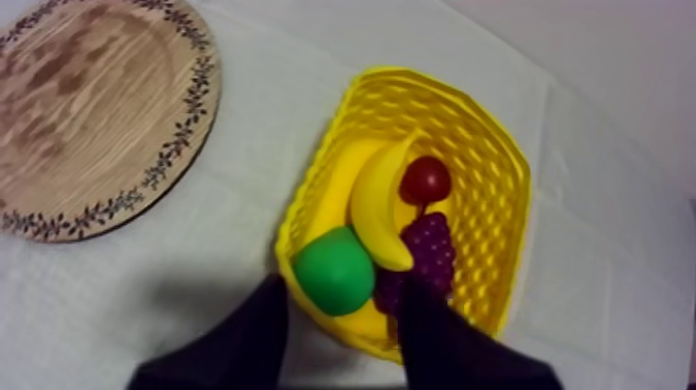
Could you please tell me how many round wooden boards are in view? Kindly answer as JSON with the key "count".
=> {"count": 1}
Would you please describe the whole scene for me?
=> A yellow woven-look basket holding colourful toy-like fruit sits on a pale, cloth-like surface. A round wooden board with a decorated border lies to the left, partly out of view. Dark gripper fingers reach in from the bottom edge.
Quick one: depth of pixel x=253, y=269?
=> It's about 32.6 cm away.
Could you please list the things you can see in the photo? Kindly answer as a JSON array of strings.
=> ["yellow basket", "yellow banana", "green fruit", "small red fruit", "purple grapes", "round wooden board", "pale cloth-like surface", "dark gripper fingers"]
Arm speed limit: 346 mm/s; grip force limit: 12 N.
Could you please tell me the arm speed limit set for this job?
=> 346 mm/s
